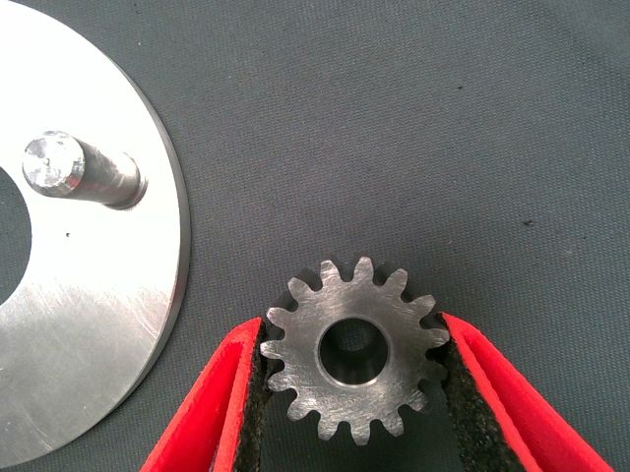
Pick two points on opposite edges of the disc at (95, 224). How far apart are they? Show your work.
Real size ≈ 10.6 cm
Endpoints: (95, 46), (95, 424)
Size in the image = 424 − 46 = 378 px
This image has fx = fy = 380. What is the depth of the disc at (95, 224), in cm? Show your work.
Depth = focal length × real size / size in the image = 380 × 10.6 / 378 = 10.7 cm
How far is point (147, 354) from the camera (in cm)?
10.4
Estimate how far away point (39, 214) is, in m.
0.106
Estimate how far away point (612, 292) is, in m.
0.104
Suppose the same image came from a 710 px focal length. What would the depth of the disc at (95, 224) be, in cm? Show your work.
Depth = focal length × real size / size in the image = 710 × 10.6 / 378 = 19.9 cm
